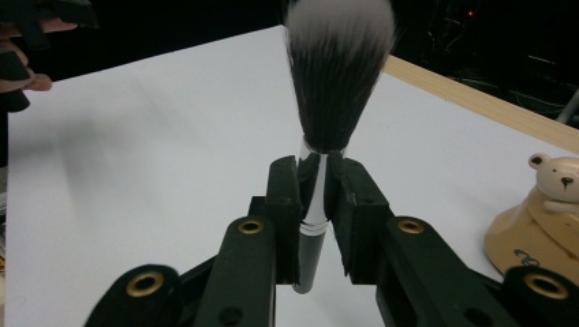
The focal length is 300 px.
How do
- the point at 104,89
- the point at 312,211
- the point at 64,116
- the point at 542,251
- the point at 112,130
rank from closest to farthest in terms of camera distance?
the point at 312,211, the point at 542,251, the point at 112,130, the point at 64,116, the point at 104,89

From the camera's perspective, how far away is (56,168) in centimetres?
32.4

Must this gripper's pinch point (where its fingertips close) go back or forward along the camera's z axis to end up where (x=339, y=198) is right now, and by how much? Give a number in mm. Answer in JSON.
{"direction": "back", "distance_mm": 27}

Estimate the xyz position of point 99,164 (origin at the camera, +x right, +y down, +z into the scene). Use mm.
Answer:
(-210, 1, 327)

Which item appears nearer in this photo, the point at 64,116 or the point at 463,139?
the point at 463,139

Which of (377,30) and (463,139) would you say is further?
(463,139)

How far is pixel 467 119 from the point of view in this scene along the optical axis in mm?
366

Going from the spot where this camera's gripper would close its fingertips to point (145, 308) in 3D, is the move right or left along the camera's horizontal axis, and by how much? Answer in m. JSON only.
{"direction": "left", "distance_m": 0.033}

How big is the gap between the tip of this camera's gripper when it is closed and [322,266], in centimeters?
13.9

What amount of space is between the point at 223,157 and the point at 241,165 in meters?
0.03

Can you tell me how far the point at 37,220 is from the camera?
272 mm

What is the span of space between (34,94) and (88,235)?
33.1 cm

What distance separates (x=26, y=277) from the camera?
0.23 metres

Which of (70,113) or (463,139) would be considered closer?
(463,139)

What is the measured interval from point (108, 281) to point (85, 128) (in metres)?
0.24

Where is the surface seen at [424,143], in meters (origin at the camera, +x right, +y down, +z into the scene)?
(0.152, -0.022, 0.334)

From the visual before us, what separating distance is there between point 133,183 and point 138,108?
5.96 inches

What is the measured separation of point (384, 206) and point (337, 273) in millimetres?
170

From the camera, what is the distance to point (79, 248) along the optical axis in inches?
9.76

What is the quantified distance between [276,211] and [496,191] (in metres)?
0.29

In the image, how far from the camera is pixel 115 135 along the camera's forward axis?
365mm

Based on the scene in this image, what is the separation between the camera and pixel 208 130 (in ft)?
1.20

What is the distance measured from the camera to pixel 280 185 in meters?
0.08

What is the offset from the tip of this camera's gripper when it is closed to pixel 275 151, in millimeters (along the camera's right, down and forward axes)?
(-24, -19, 220)

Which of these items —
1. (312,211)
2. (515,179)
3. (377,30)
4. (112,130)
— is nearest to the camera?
(377,30)

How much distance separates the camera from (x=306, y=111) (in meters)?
0.07

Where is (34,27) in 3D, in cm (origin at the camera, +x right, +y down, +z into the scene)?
(-24.7, -13.2, 28.7)
